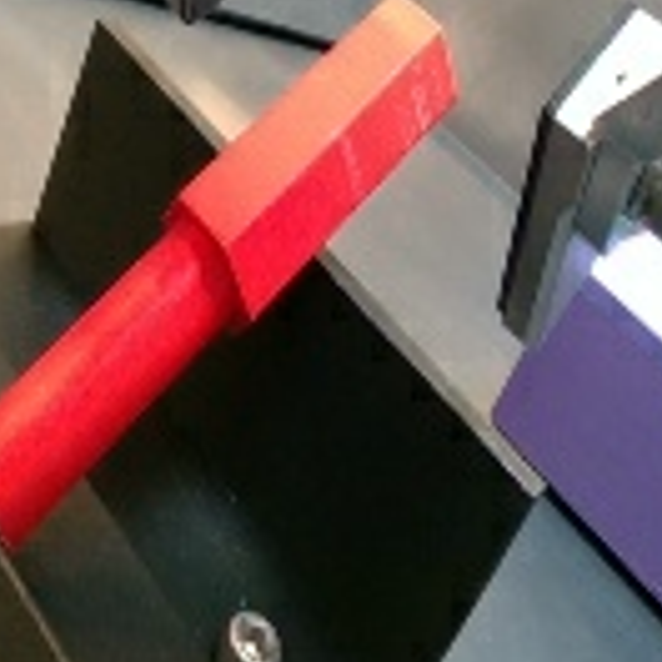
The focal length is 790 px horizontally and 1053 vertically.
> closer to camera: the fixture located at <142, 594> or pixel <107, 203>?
the fixture located at <142, 594>
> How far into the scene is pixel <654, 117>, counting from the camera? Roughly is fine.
4 in
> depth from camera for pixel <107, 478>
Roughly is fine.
6 in
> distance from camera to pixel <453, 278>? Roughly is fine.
14 in
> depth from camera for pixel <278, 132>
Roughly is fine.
5 in
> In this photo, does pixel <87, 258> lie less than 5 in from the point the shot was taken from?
no
